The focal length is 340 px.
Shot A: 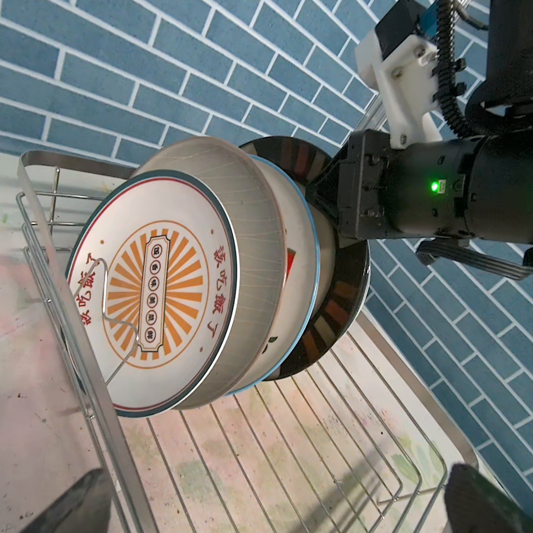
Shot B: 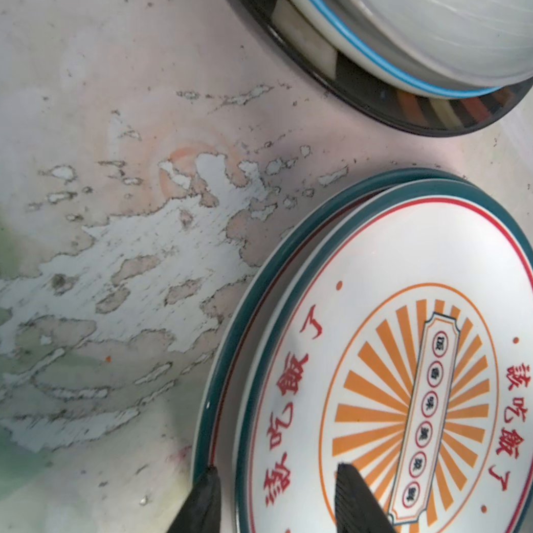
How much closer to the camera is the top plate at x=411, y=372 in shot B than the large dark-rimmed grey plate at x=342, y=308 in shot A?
15 centimetres.

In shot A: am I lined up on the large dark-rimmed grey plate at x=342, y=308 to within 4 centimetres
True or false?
False.

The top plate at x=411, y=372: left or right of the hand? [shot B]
Right.

